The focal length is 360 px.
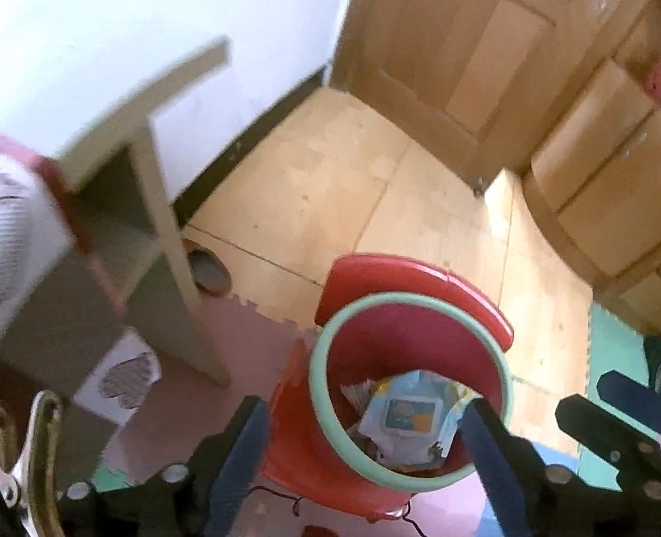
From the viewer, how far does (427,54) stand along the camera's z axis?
1125 mm

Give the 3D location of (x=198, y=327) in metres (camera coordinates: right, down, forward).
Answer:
(-0.192, 0.081, 0.484)

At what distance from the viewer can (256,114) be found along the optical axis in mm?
1129

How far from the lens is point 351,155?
4.229 ft

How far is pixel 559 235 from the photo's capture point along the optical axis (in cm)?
120.3

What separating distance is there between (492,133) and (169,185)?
3.527 ft

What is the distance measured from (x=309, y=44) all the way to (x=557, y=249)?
1.275 m

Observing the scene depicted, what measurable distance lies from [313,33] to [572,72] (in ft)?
3.011

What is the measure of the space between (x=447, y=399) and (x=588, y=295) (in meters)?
1.155

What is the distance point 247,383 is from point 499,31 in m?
1.286

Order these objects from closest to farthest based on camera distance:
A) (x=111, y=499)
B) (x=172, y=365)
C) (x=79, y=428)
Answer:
1. (x=111, y=499)
2. (x=79, y=428)
3. (x=172, y=365)

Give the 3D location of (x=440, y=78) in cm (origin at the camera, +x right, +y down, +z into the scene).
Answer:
(39.0, -72.6, 115.3)

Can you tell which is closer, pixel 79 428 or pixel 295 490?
pixel 79 428

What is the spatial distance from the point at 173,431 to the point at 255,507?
0.258 metres

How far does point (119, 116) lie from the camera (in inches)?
5.97

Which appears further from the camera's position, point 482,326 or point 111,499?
point 482,326

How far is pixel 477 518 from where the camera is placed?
0.683 metres

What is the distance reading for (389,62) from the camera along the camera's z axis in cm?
126.6

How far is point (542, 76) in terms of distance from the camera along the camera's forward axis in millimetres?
867

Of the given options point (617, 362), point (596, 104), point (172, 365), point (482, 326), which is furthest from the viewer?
point (617, 362)

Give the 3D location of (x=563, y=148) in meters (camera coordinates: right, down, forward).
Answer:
(0.858, -0.483, 1.079)

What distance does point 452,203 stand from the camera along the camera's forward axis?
49.46 inches

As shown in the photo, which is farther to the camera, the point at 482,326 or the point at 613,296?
the point at 613,296
